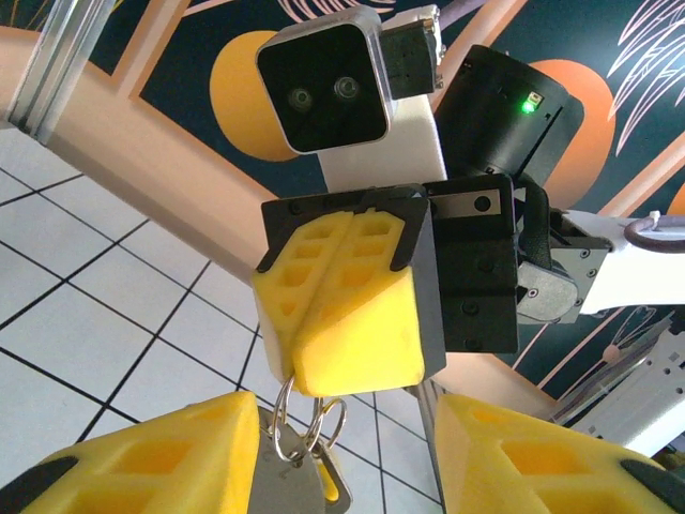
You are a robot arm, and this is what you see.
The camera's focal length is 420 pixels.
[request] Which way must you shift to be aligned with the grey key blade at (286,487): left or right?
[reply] left
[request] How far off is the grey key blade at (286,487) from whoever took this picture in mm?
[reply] 107 mm
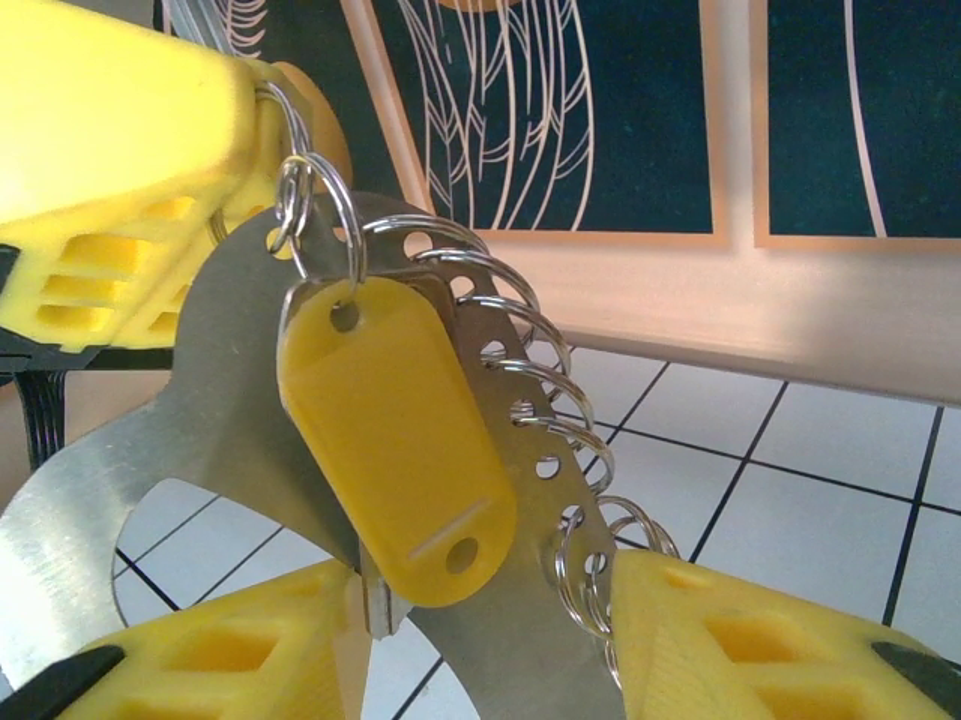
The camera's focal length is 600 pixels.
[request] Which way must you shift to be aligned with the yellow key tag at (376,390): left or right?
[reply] left
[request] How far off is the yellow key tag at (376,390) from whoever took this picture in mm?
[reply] 76 mm
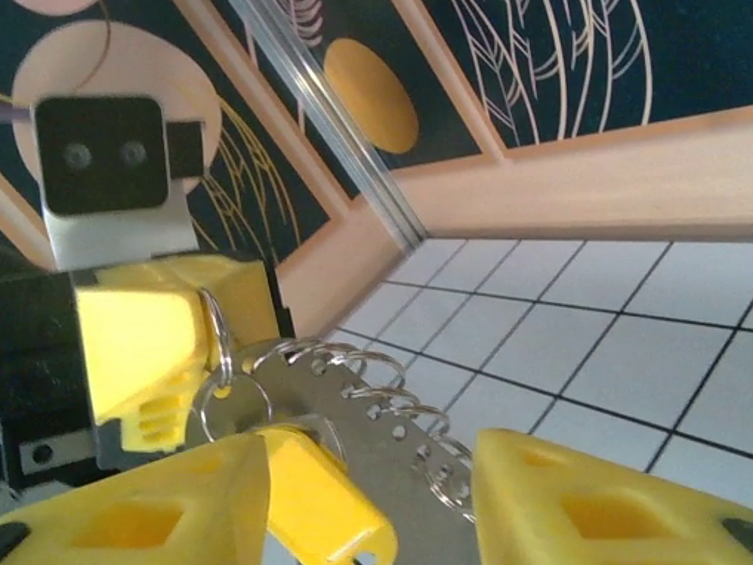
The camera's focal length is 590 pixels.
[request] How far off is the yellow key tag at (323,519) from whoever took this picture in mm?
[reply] 129 mm
